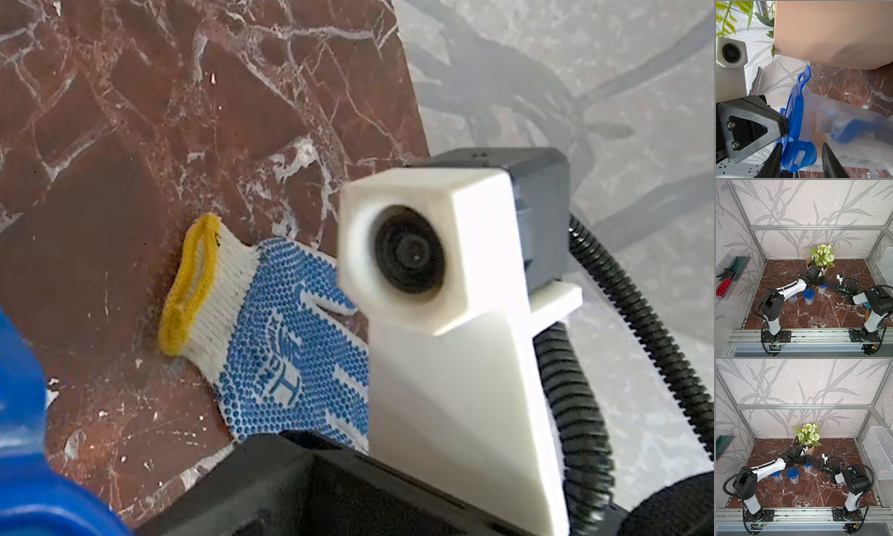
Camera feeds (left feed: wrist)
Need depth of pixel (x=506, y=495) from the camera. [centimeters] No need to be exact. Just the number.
16
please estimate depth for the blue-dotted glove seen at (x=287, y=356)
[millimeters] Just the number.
364
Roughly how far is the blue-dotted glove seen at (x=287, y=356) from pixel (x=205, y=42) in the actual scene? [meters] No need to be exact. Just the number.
0.17
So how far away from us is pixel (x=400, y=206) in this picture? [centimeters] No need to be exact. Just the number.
15
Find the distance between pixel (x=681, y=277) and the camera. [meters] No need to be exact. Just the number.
0.60
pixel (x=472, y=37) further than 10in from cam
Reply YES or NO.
YES
